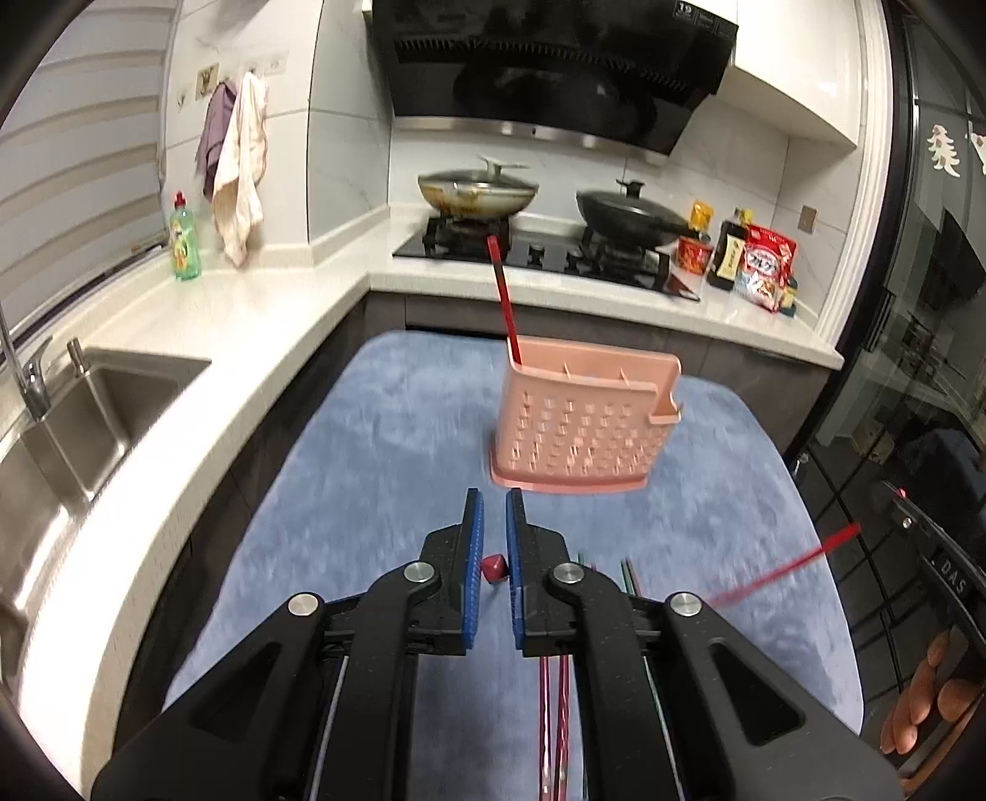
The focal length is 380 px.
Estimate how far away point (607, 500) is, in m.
0.400
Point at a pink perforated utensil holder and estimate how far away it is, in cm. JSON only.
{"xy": [586, 415], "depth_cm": 34.2}
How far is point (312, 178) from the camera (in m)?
0.632
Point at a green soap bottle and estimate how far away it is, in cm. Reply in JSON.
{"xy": [186, 262], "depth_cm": 64.5}
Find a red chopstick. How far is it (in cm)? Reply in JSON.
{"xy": [491, 240], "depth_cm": 31.3}
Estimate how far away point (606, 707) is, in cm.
3.9
